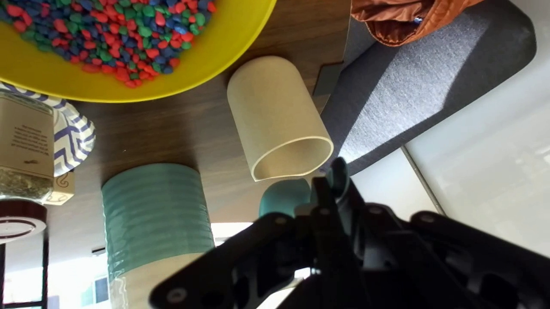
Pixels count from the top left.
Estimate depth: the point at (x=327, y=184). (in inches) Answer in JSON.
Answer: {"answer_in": 6.1}
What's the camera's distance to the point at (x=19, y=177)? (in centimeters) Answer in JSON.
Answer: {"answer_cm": 23.0}
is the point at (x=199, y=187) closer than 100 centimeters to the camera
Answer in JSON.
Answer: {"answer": true}
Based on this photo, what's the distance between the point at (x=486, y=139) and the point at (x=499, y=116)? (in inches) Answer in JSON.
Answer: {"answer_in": 4.4}
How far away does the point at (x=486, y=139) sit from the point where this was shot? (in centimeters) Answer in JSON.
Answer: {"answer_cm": 143.1}
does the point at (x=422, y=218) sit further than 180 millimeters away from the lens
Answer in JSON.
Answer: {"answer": false}
